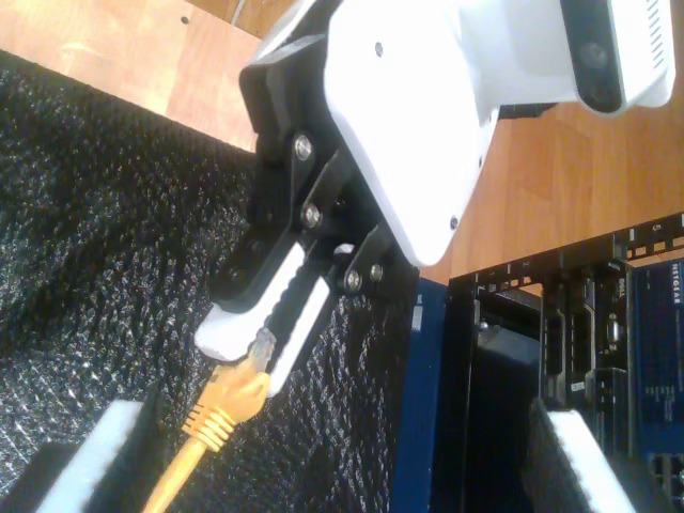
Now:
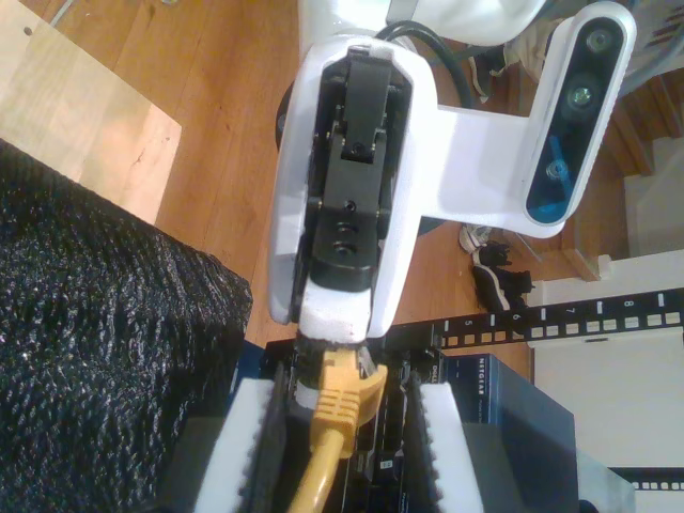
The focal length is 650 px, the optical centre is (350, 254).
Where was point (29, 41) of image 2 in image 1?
[187, 29]
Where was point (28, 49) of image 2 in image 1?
[187, 37]
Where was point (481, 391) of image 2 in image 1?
[677, 300]
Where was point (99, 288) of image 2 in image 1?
hidden
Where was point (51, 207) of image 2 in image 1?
[217, 172]
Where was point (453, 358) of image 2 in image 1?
[642, 269]
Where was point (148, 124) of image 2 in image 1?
hidden
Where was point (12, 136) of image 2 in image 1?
[185, 117]
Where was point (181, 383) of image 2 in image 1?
[360, 321]
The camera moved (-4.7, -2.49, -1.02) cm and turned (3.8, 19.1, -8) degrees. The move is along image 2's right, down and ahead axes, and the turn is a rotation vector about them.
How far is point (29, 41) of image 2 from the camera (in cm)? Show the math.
Match in image 1: (187, 29)
Lens distortion: small
With the camera's turn undone = (187, 29) rotated by (-3.8, -19.1, 8) degrees = (-30, 8)
Parallax in x = -30 − 29 = -59 px
Pixels from centre = -30 − 350 = -380 px
Depth = (focal length × move right − pixels from centre × move ahead) / parallax = (650 × (-4.7) − (-380) × (-1.02)) / (-59) = (-3055 − 387.6) / (-59) = -3442.6 / (-59) = 58.3 cm
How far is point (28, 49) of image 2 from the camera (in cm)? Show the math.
Match in image 1: (187, 37)
Lens distortion: small
With the camera's turn undone = (187, 37) rotated by (-3.8, -19.1, 8) degrees = (-31, 17)
Parallax in x = -31 − 28 = -59 px
Pixels from centre = -31 − 350 = -381 px
Depth = (focal length × move right − pixels from centre × move ahead) / parallax = (650 × (-4.7) − (-381) × (-1.02)) / (-59) = (-3055 − 388.62) / (-59) = -3443.62 / (-59) = 58.4 cm
